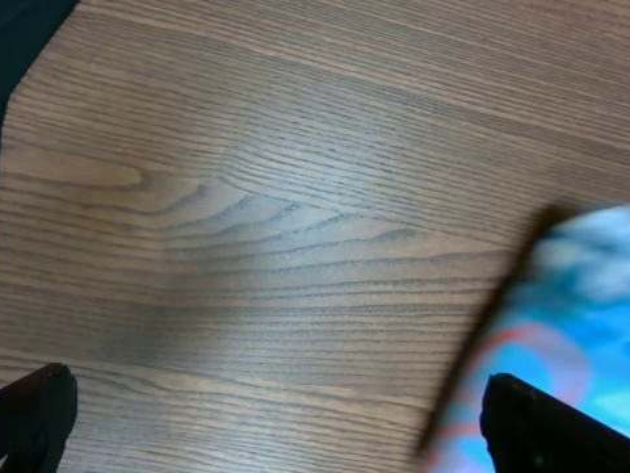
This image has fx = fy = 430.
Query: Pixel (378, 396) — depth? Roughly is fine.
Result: 0.31 m
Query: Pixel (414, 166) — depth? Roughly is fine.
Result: 0.30 m
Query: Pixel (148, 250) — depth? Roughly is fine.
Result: 0.26 m
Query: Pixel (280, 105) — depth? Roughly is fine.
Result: 0.28 m
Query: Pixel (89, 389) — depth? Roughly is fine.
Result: 0.26 m
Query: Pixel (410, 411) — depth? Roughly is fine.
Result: 0.32 m
